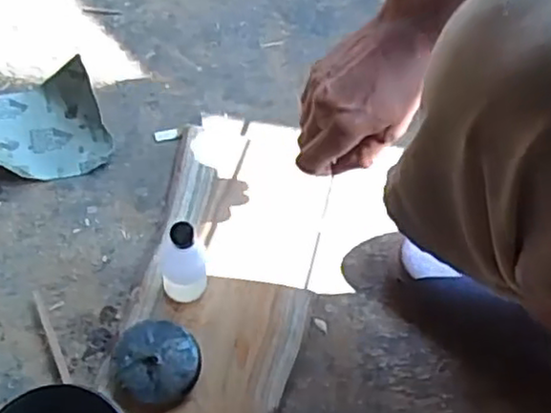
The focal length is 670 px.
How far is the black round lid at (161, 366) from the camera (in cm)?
61.5
